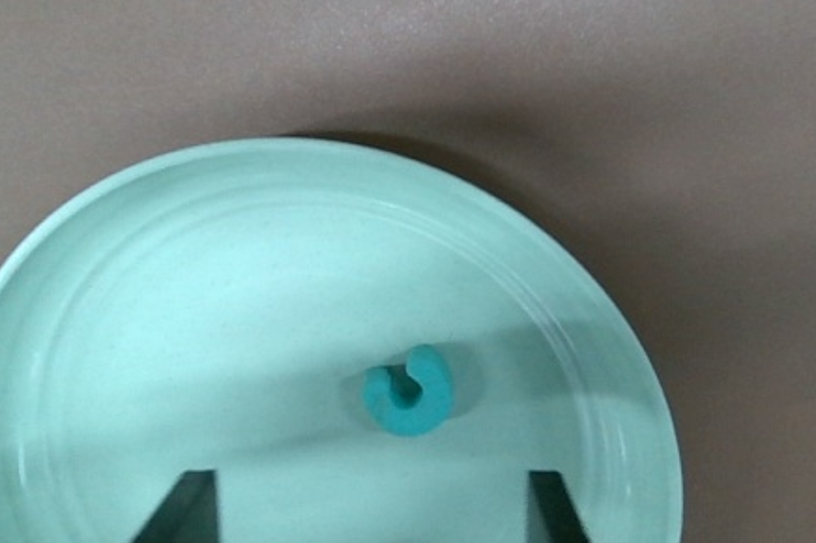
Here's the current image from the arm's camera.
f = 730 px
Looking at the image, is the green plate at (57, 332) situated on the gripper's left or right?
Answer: It's left for the green plate at (57, 332).
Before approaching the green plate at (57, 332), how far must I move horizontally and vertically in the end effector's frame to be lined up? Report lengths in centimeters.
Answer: Move 9.0 cm left and 3.0 cm up.
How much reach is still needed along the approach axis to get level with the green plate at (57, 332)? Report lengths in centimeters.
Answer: Approximately 3.8 cm.
